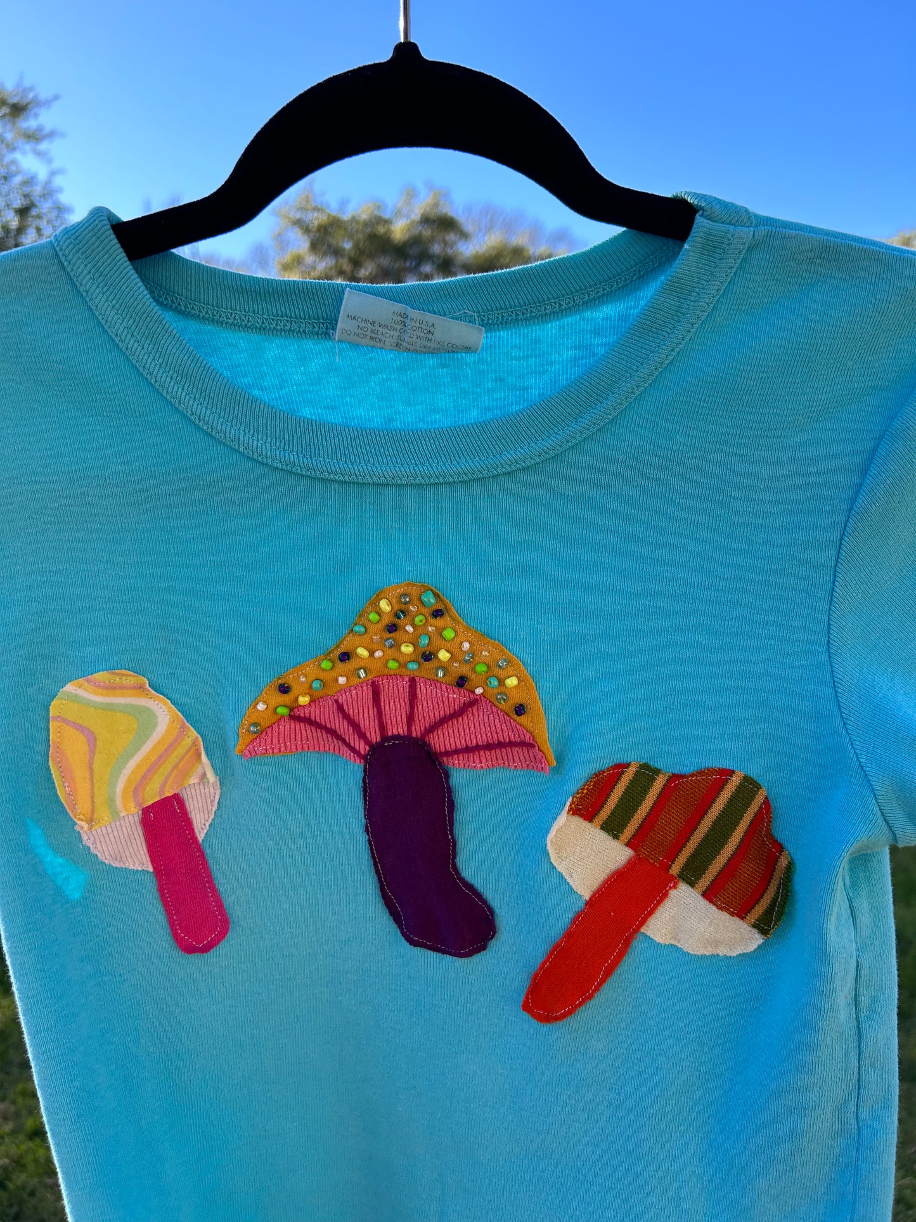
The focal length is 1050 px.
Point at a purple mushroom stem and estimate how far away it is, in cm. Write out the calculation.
Position in the image: (419, 850)
Opposite edges: (385, 739), (456, 954)
Size in the image = √((456 - 385)² + (954 - 739)²) = 226 px
Real size ≈ 7.4 cm
Distance = focal length · real size / size in the image = 1050 · 7.4 / 226 = 34.4 cm
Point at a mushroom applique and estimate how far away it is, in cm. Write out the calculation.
Position in the image: (412, 747)
Opposite edges: (379, 593), (459, 955)
Size in the image = √((459 - 379)² + (955 - 593)²) = 371 px
Real size ≈ 12.0 cm
Distance = focal length · real size / size in the image = 1050 · 12.0 / 371 = 34.0 cm
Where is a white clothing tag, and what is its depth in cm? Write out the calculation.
Position in the image: (402, 326)
Opposite edges: (340, 316), (482, 341)
Size in the image = √((482 - 340)² + (341 - 316)²) = 144 px
Real size ≈ 5.4 cm
Distance = focal length · real size / size in the image = 1050 · 5.4 / 144 = 39.4 cm
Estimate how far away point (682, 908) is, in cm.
33.8
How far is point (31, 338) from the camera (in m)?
0.331
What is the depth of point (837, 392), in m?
0.326
